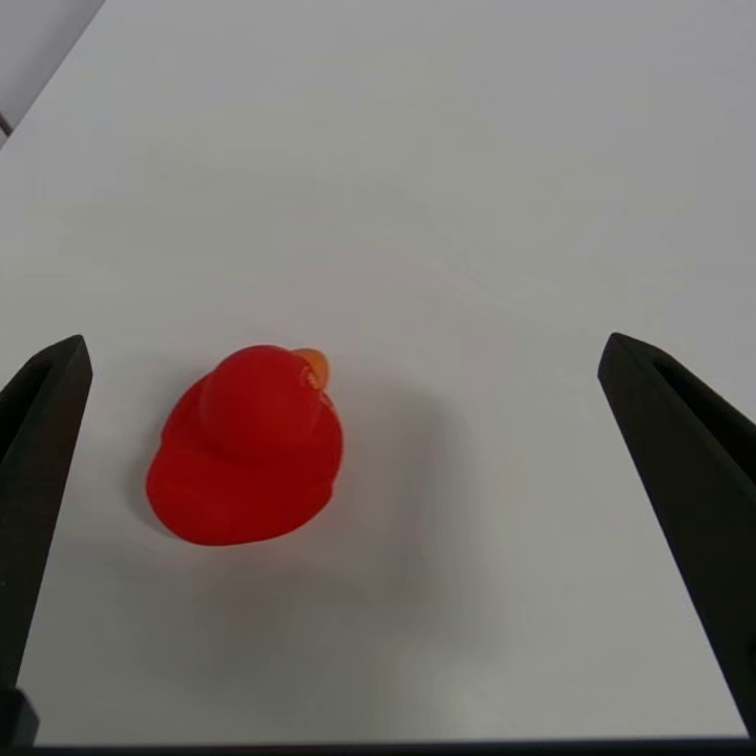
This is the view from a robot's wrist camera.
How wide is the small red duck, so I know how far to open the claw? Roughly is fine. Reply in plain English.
From the image, the width of the small red duck is estimated at 4 cm.
